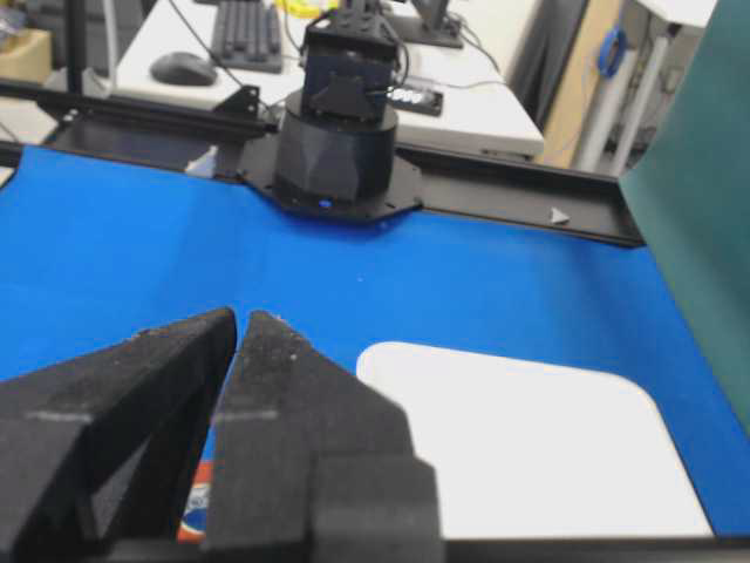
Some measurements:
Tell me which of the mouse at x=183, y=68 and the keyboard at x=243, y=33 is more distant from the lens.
the keyboard
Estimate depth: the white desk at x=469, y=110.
1.196 metres
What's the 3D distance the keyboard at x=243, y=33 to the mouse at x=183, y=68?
0.232 metres
